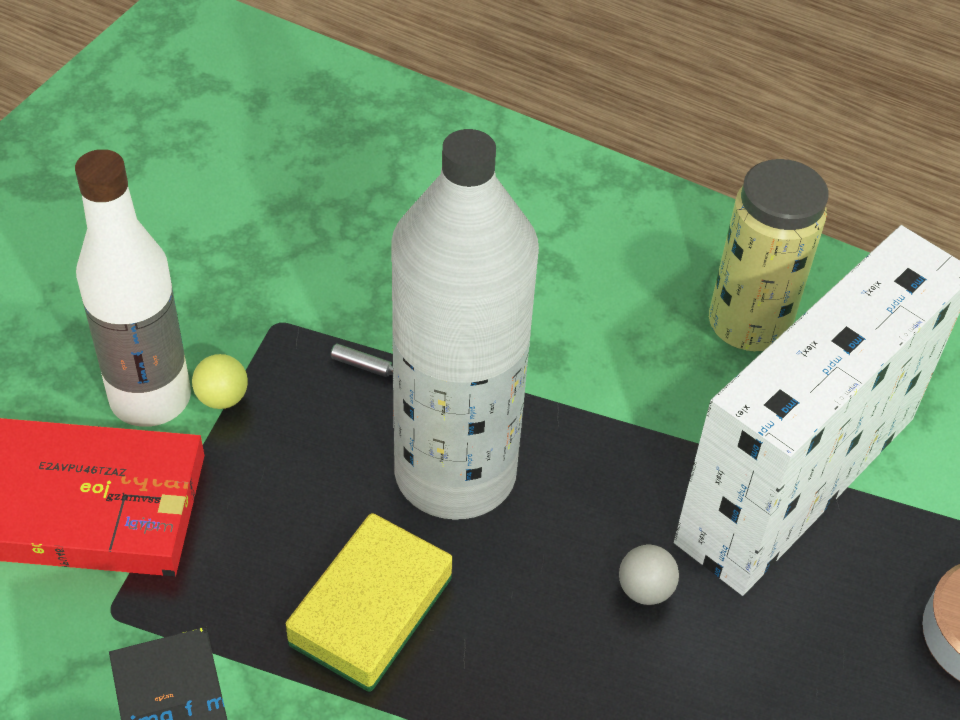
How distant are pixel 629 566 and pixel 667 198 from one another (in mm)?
385

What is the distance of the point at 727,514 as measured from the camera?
38.17 inches

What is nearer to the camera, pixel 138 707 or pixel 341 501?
pixel 138 707

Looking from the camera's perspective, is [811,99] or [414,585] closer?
[414,585]

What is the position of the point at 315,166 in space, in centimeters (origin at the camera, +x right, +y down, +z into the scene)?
(-13.9, -16.3, 126.1)

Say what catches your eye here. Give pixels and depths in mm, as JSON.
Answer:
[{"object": "bottle", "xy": [461, 334], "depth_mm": 888}]

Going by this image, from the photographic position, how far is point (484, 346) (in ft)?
2.95

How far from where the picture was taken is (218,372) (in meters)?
1.07

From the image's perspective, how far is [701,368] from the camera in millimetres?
1138

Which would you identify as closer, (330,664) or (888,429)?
(330,664)

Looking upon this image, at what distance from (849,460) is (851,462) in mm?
10

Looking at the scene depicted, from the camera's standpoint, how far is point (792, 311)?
3.678ft

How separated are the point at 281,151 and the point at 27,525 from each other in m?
0.42

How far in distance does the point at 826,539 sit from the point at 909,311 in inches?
7.13

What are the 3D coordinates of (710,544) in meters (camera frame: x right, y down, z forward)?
(0.155, 0.124, 1.005)

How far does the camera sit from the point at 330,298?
3.835 feet

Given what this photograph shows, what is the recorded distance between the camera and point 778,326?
1125 mm

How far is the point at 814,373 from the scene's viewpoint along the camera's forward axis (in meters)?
0.93
